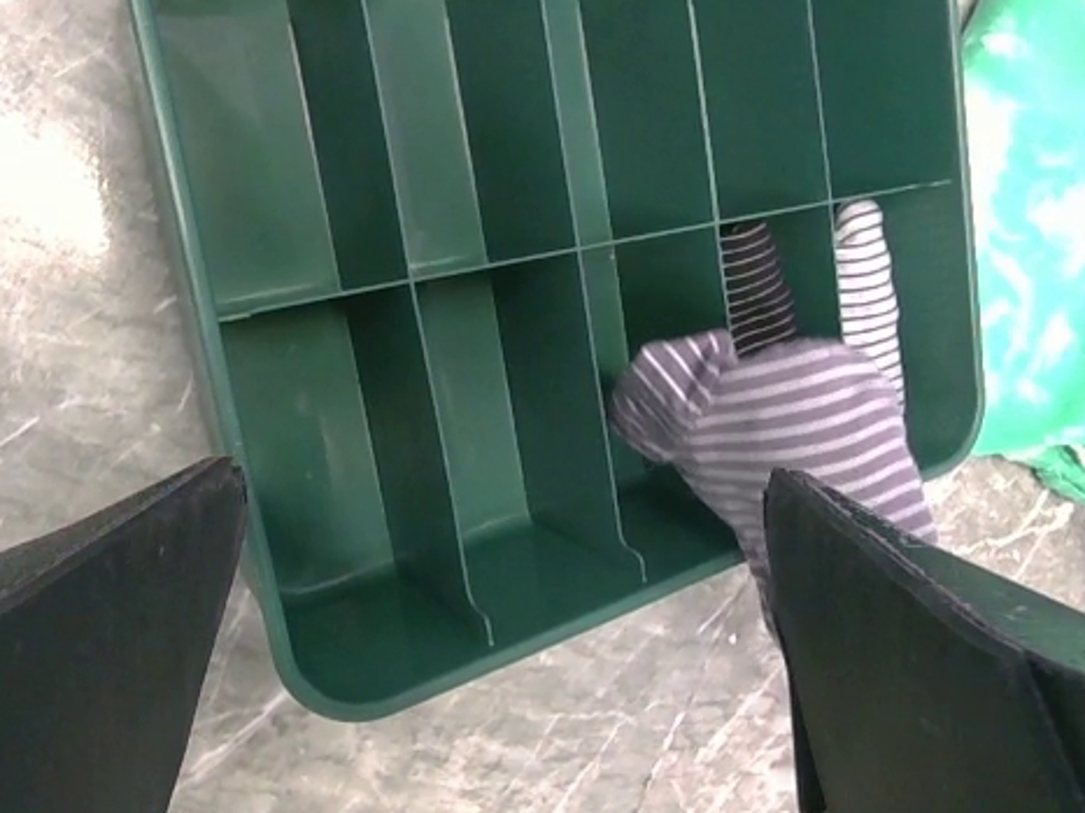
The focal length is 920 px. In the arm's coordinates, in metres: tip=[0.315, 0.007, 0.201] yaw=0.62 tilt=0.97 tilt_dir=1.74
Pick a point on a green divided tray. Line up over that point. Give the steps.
Green divided tray: pixel (473, 80)
Going straight down, the gripper lands at: (228, 406)
Gap right in the image ≈ 0.083 m
Gap up in the image ≈ 0.119 m
Image right, in the arm's axes = (cos(yaw), sin(yaw)) = (cos(0.62), sin(0.62)) = (0.814, 0.581)
Image up, in the arm's axes = (-sin(yaw), cos(yaw)) = (-0.581, 0.814)
Move = gap right * image right + gap up * image up = 0.083 * (0.814, 0.581) + 0.119 * (-0.581, 0.814) = (-0.002, 0.145) m
Target = tip + move = (0.315, 0.007) + (-0.002, 0.145) = (0.313, 0.152) m
Length of the move = sqrt((-0.002)^2 + 0.145^2) = 0.145 m
Lined up already (within 0.02 m)? 0.145 >= 0.02, so no
